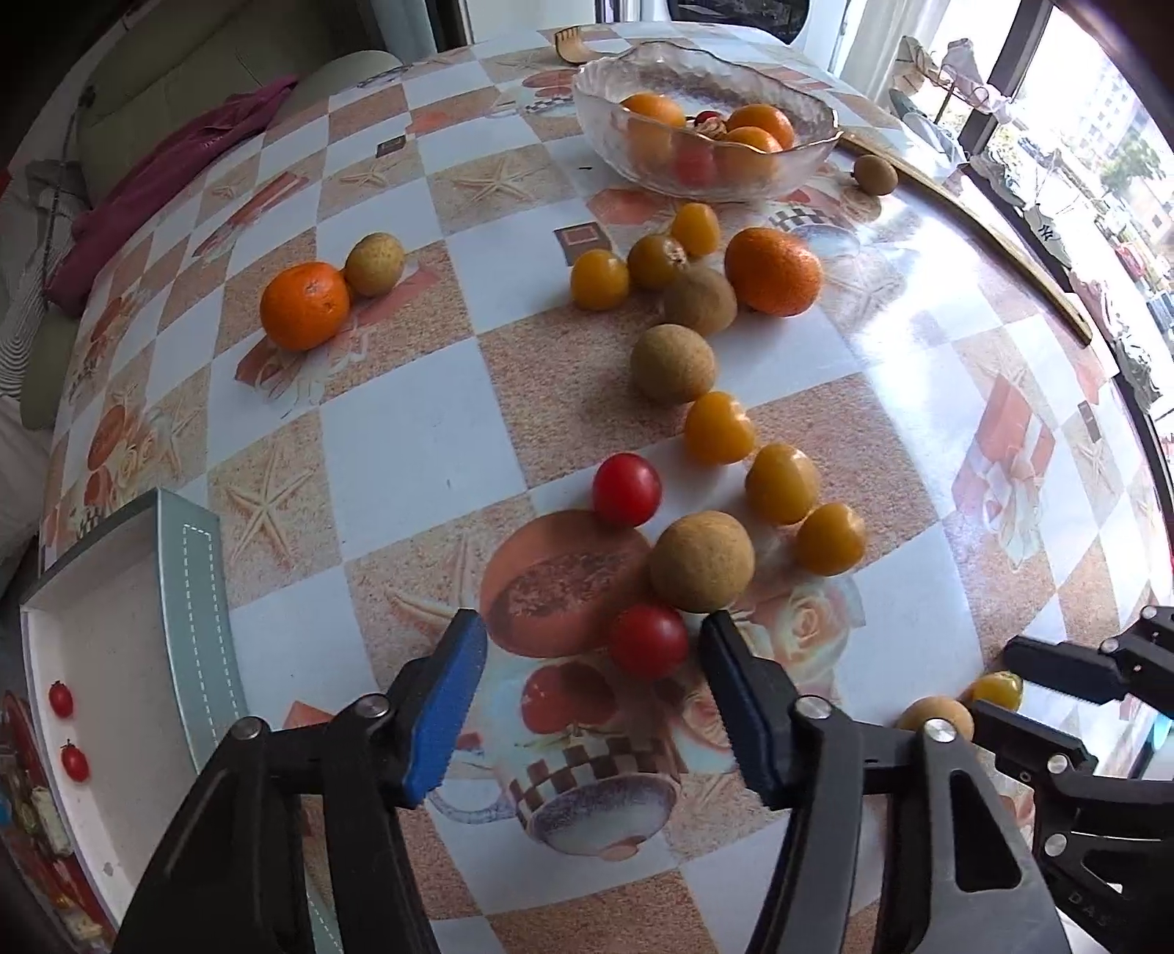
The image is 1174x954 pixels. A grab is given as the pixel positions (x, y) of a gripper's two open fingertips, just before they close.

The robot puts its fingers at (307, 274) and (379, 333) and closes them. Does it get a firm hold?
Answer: Yes

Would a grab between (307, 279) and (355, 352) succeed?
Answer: Yes

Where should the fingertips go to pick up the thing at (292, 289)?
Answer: [[264, 363], [429, 244]]

